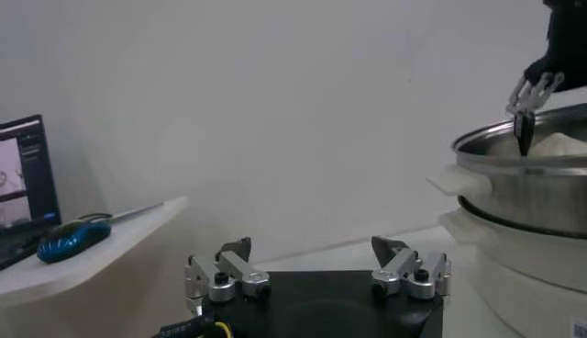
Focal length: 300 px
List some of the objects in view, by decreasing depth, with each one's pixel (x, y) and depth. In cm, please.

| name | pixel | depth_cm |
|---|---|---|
| black laptop | [29, 208] | 64.2 |
| blue computer mouse | [64, 242] | 38.6 |
| stainless steel steamer pot | [490, 175] | 30.9 |
| white electric cooker | [536, 283] | 29.3 |

